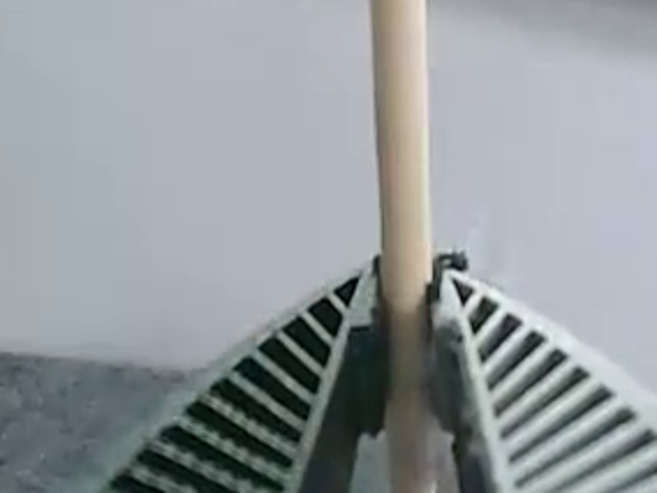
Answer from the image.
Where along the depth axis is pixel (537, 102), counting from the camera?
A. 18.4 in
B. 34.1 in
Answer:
A. 18.4 in
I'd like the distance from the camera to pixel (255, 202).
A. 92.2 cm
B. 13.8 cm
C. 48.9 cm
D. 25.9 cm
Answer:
C. 48.9 cm
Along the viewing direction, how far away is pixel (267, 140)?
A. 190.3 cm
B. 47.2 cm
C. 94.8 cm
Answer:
B. 47.2 cm
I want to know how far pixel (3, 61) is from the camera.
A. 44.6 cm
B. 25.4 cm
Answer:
A. 44.6 cm
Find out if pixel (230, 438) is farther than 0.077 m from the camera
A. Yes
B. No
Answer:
A. Yes
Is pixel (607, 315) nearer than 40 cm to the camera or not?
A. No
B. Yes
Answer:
A. No
